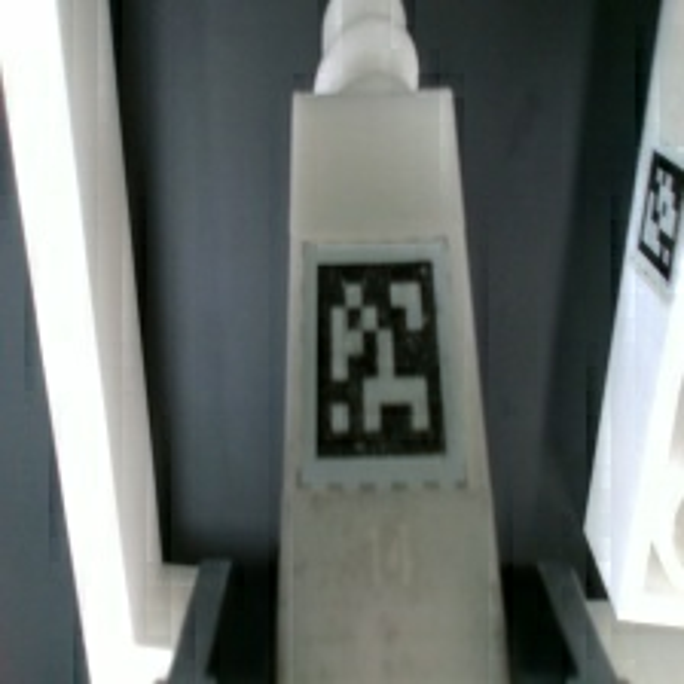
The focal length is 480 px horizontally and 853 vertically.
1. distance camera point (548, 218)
~176 mm.
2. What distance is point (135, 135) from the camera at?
~177 mm.
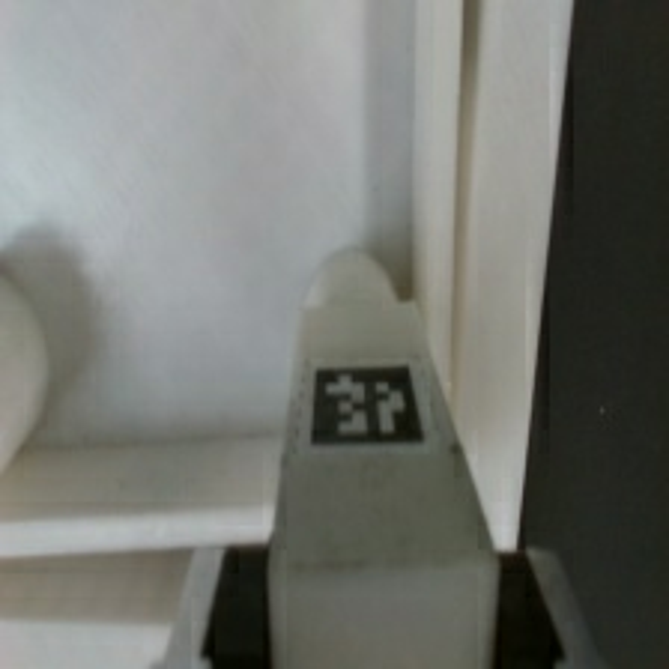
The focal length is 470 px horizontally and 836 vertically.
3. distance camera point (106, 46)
~139 mm.
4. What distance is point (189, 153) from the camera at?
~145 mm.
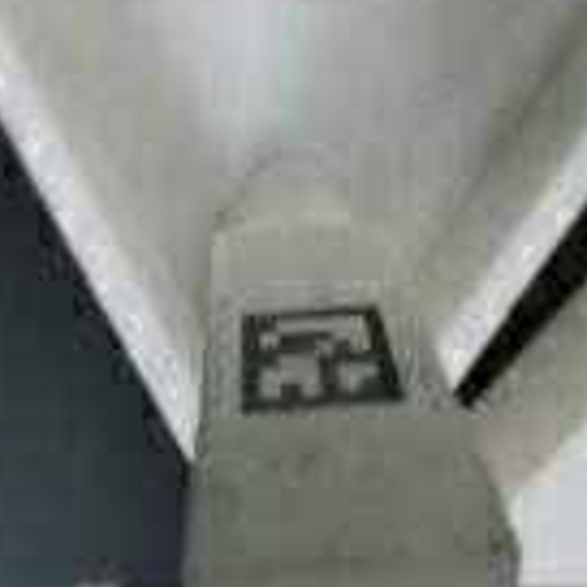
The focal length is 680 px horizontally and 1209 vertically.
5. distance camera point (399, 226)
~157 mm.
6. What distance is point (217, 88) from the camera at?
~149 mm.
